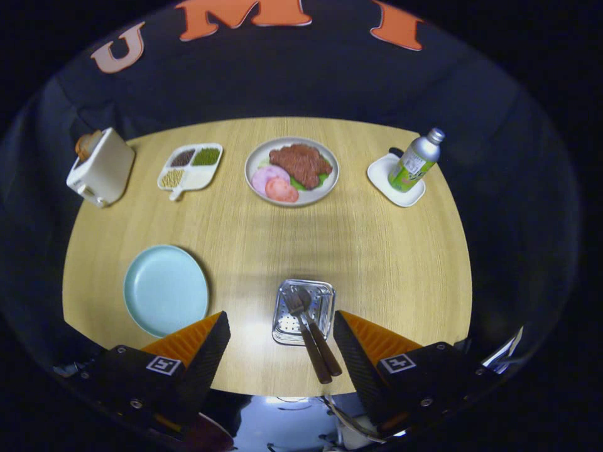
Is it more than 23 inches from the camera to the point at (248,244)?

No

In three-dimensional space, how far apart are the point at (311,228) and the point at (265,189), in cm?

Approximately 12.3 centimetres

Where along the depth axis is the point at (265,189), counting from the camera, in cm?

Approximately 39.1 centimetres

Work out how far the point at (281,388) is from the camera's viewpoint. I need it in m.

Approximately 0.246 metres

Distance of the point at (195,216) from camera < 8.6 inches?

No

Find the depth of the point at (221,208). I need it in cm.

Approximately 39.1 centimetres

